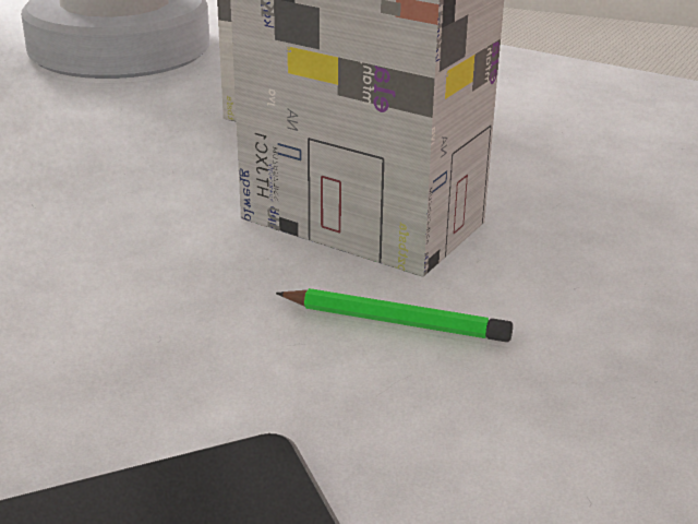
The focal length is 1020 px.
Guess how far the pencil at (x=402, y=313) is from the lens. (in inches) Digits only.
16.6
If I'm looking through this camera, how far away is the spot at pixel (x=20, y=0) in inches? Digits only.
33.1
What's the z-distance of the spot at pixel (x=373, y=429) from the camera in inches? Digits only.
14.5
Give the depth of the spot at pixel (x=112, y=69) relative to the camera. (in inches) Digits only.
26.6
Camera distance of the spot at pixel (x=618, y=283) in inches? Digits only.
18.1
